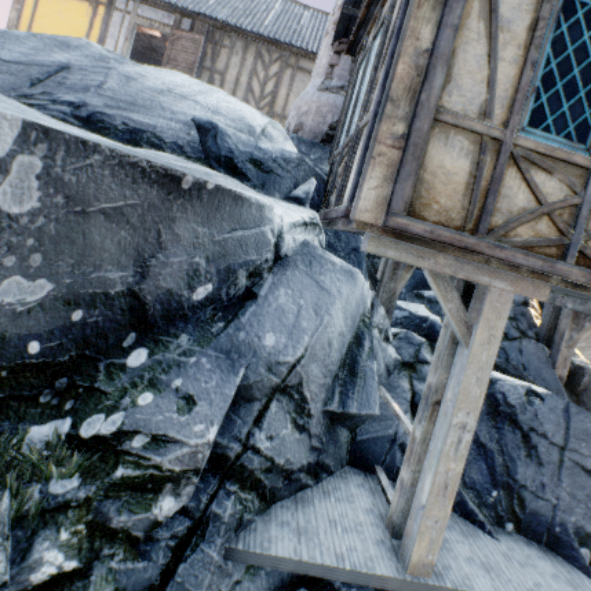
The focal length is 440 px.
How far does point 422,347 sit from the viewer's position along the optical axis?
7.51 m

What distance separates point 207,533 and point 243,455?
68 cm

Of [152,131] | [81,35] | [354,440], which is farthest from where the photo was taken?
[81,35]

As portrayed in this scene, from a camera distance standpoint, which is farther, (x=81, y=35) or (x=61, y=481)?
(x=81, y=35)

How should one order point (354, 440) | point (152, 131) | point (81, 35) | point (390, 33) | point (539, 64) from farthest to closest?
point (81, 35)
point (354, 440)
point (152, 131)
point (390, 33)
point (539, 64)

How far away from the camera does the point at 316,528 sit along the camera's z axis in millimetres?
4664

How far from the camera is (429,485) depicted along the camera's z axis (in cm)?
426

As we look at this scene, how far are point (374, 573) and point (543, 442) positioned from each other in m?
3.09

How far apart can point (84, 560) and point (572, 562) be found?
5.12m

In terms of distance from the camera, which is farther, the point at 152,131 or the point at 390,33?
the point at 152,131

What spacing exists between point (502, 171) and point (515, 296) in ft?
17.8

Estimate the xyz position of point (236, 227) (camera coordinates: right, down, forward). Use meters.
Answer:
(-0.53, -0.63, 4.02)

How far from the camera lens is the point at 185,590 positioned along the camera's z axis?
387 centimetres

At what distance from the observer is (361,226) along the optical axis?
148 inches

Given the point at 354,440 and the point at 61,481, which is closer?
the point at 61,481

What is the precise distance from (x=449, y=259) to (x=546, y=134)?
1.36 meters

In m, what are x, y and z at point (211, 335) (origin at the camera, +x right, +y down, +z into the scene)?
(-0.75, 0.34, 4.06)

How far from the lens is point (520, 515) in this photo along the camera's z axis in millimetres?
5595

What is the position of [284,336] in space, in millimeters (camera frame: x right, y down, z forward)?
(-97, 382, 4368)

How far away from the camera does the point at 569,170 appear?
12.0 feet

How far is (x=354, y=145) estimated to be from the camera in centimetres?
456

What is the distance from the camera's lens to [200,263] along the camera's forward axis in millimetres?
3882

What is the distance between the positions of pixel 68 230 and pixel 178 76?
4.15 meters
